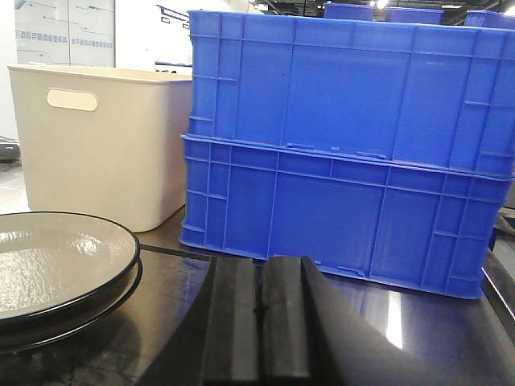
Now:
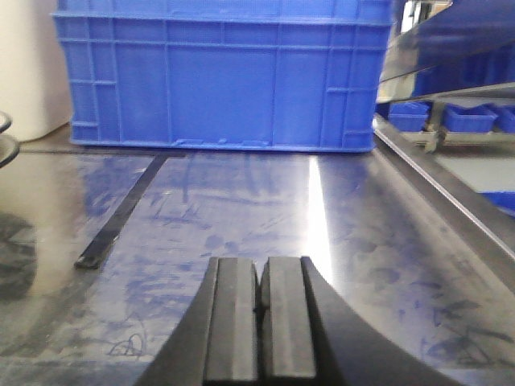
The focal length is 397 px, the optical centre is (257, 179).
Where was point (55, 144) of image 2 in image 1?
[166, 240]
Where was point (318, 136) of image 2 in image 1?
[419, 275]
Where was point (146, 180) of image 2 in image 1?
hidden
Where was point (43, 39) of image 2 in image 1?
[171, 148]
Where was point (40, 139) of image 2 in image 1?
[153, 230]
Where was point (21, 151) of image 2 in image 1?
[137, 247]
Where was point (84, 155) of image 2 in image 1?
[187, 259]
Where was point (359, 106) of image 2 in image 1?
[468, 253]
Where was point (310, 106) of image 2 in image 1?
[413, 245]
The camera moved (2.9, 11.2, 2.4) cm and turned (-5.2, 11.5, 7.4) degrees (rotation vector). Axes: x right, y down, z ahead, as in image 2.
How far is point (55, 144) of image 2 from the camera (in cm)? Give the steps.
In image 1: (166, 240)
Lens distortion: small
Corrected for the turn = (166, 240) rotated by (5.2, -11.5, -7.4) degrees = (86, 224)
Shift in y = 224 - 144 = 80 px
Pixels from centre = 224 - 179 = 45 px
Depth = (focal length * move down - pixels from centre * move ahead) / shift = (397 * 11.2 - 45 * 2.4) / 80 = (4446.4 - 108) / 80 = 4338.4 / 80 = 54.2 cm
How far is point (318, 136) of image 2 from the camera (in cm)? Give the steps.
In image 1: (419, 275)
Lens distortion: small
Corrected for the turn = (419, 275) rotated by (5.2, -11.5, -7.4) degrees = (338, 218)
Shift in y = 218 - 136 = 82 px
Pixels from centre = 218 - 179 = 39 px
Depth = (focal length * move down - pixels from centre * move ahead) / shift = (397 * 11.2 - 39 * 2.4) / 82 = (4446.4 - 93.6) / 82 = 4352.8 / 82 = 53.1 cm
